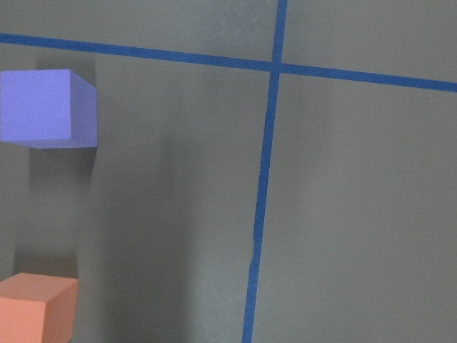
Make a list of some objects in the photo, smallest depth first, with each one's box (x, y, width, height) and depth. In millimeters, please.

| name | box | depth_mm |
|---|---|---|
| orange cube | [0, 273, 79, 70] | 266 |
| purple cube | [0, 69, 97, 80] | 280 |

